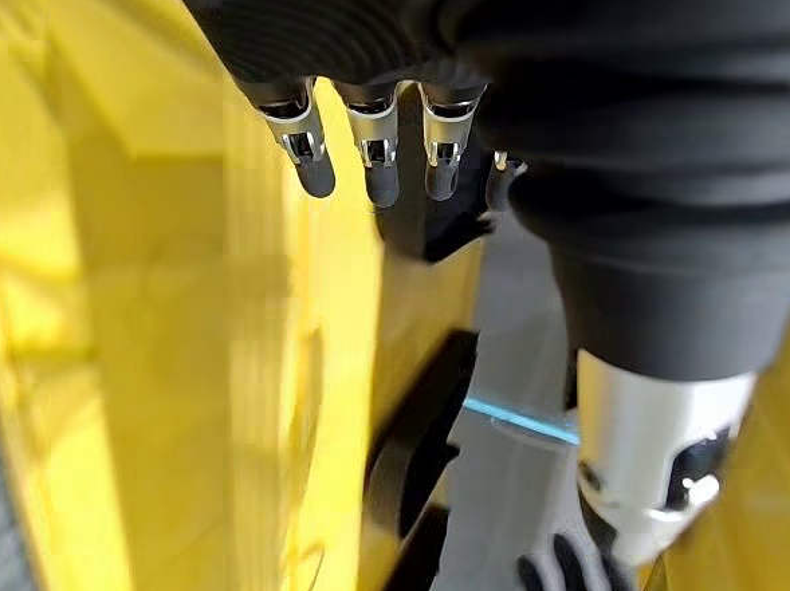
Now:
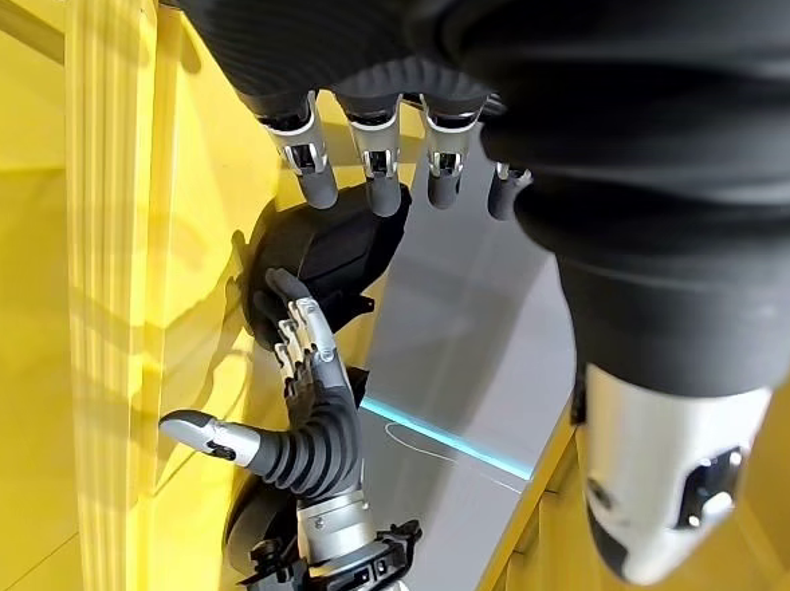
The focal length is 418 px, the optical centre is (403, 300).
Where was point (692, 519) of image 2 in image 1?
on the gripper
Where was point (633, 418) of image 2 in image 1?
on the gripper
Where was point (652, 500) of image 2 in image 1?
on the gripper
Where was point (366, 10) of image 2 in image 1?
on the gripper
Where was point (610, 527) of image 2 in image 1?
on the gripper
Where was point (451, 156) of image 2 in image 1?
on the gripper
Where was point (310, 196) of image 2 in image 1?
on the gripper
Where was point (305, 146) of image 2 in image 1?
on the gripper
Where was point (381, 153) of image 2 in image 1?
on the gripper
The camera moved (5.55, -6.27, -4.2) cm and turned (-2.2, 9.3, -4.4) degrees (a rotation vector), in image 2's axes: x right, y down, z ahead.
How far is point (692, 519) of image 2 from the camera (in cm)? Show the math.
Match in image 1: it moves with the camera, so can't triangulate
Depth ≈ 6.9 cm
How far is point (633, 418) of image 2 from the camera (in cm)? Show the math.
Match in image 1: it moves with the camera, so can't triangulate
Depth ≈ 6.5 cm
